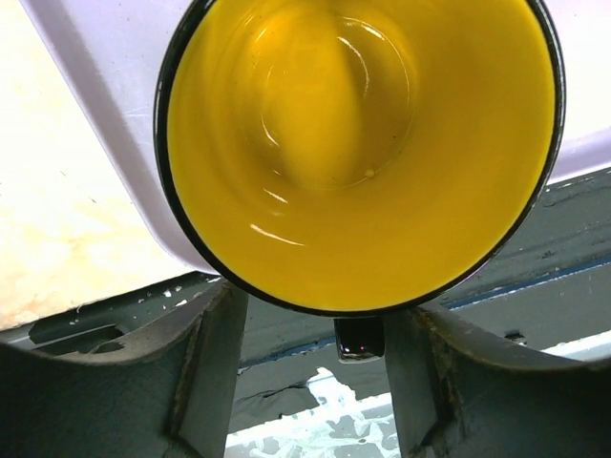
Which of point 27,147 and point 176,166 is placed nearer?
point 176,166

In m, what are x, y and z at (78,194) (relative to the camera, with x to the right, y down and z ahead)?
(-0.106, -0.016, 0.169)

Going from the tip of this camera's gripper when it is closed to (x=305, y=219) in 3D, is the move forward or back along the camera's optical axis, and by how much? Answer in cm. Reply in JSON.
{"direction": "back", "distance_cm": 2.0}

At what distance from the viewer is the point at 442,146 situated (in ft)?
0.40

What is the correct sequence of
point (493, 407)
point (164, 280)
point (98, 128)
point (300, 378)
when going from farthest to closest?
point (300, 378), point (164, 280), point (98, 128), point (493, 407)

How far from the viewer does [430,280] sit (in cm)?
10.2

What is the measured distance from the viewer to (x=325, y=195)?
0.495 feet

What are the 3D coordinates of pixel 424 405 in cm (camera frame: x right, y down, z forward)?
(2.6, 4.0, 8.5)

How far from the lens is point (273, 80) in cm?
14.6

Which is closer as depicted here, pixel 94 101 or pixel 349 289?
pixel 349 289

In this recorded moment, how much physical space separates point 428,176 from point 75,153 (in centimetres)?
14.7

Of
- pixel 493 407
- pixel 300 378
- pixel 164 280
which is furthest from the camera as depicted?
pixel 300 378

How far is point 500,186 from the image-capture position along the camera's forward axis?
98mm

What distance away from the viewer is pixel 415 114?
0.14m

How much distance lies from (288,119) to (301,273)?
7.4 cm

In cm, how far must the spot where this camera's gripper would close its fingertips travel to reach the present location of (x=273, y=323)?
7.1

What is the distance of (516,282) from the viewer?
0.675 ft

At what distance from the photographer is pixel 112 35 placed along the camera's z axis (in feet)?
0.46

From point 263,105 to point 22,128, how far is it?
0.338 feet

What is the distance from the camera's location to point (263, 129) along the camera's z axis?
5.94 inches

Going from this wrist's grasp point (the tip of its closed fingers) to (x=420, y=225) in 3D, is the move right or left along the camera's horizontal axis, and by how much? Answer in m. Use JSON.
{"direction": "right", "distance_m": 0.033}

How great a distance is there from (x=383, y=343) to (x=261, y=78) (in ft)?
0.35

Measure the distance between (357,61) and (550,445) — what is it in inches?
5.35

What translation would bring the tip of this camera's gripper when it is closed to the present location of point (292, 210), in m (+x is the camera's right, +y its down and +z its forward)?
(-0.007, -0.026, -0.016)

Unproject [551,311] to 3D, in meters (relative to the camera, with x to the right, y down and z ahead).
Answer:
(0.139, 0.047, 0.212)

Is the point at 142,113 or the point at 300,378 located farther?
the point at 300,378
